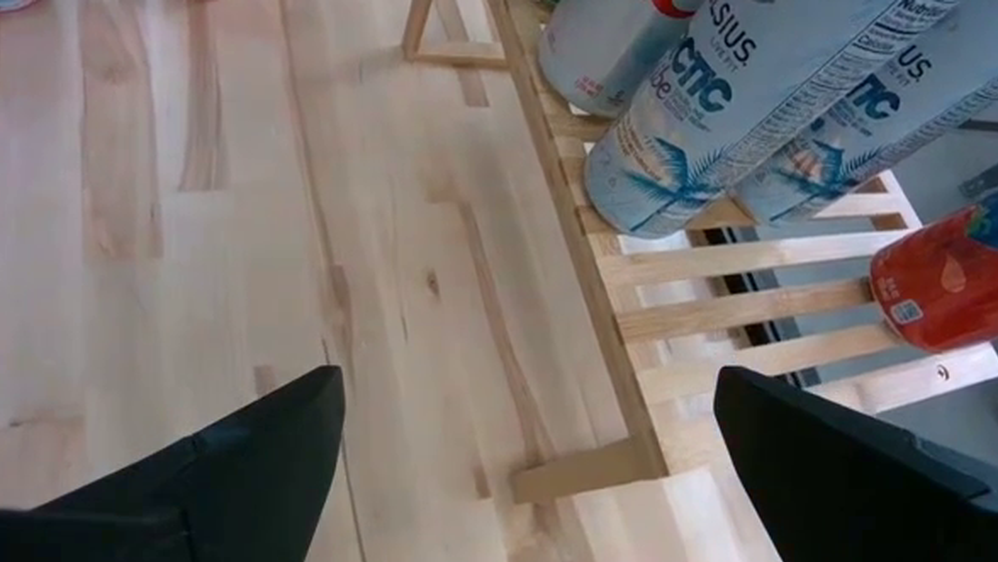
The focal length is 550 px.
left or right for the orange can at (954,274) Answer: right
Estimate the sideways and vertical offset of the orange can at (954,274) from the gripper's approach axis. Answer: right by 20.8 centimetres, down by 2.3 centimetres
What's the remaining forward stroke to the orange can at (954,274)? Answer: 15.0 centimetres
